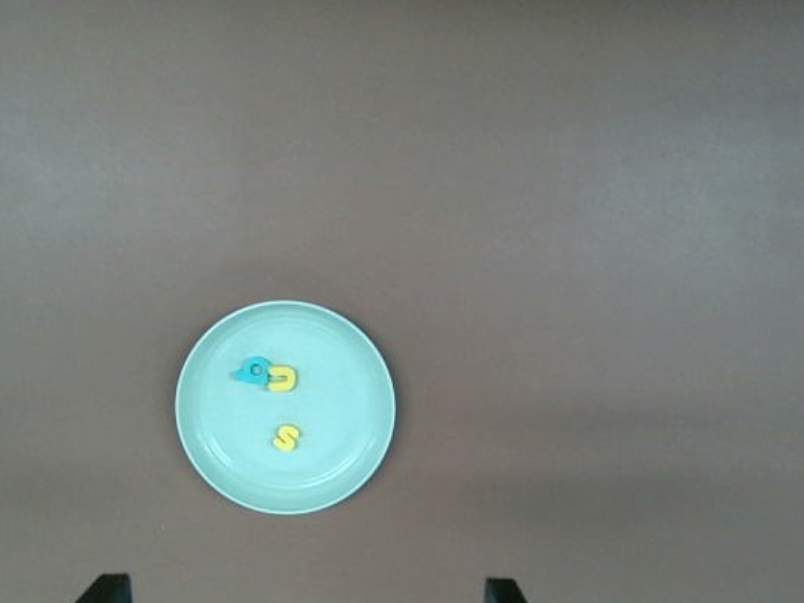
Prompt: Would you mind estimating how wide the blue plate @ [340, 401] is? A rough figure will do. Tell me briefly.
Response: Something like 0.20m.

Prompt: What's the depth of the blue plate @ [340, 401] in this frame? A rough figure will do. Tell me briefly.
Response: Approximately 0.56m.

